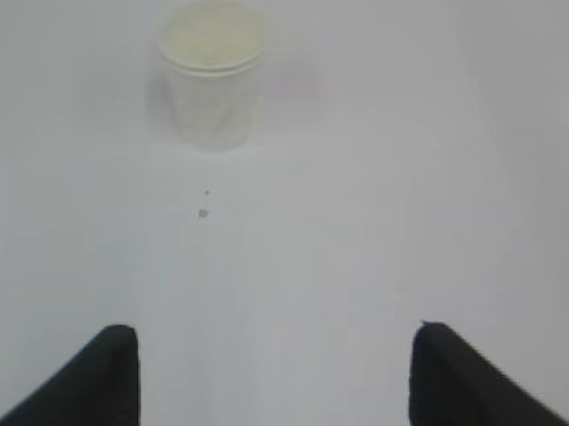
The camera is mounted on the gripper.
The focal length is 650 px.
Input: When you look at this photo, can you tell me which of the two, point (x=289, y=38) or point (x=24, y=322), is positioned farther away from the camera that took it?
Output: Point (x=289, y=38).
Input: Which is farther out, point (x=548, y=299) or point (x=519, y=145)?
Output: Point (x=519, y=145).
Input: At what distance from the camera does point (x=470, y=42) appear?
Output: 0.557m.
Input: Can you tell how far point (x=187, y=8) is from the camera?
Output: 0.432m.
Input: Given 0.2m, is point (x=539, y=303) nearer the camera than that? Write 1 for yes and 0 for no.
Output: 0
